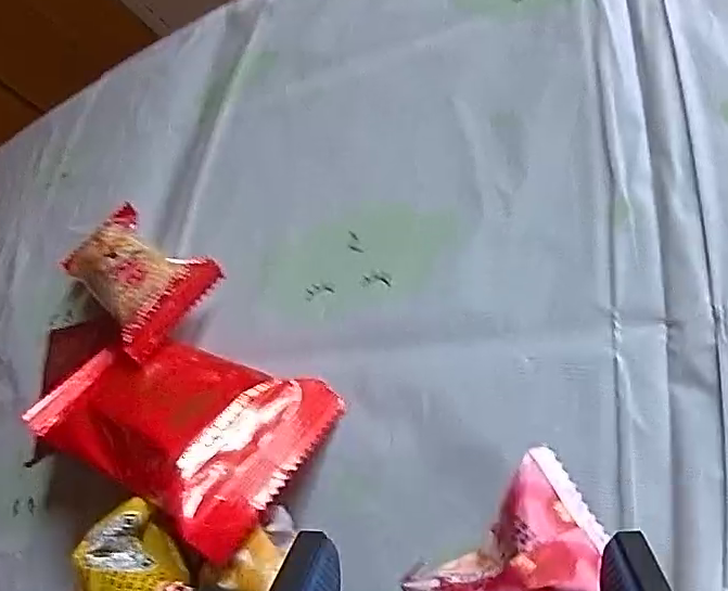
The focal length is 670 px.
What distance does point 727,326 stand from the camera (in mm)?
144

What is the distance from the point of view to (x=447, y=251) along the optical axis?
20.0 cm

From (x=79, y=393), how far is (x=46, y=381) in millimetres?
61

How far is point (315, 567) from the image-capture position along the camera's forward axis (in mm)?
100

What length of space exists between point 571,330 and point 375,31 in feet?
0.557

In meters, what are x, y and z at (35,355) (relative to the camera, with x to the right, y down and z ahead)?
(-0.172, 0.026, 0.317)

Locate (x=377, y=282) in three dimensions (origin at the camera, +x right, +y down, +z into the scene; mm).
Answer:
(4, -4, 209)

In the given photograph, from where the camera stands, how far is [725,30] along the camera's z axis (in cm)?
18.1

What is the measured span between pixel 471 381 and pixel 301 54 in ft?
0.625

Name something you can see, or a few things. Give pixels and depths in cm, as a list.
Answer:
- cloud-print tablecloth [701, 154]: 16.8 cm

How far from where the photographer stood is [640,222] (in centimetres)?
16.9

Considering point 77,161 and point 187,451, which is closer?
point 187,451

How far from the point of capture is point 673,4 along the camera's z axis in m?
0.196

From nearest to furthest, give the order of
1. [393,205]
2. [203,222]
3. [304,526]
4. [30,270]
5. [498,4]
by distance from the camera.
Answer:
[304,526]
[393,205]
[498,4]
[203,222]
[30,270]

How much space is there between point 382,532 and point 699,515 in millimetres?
82

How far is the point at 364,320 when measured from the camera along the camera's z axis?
20.5cm

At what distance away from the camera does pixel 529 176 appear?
196 millimetres
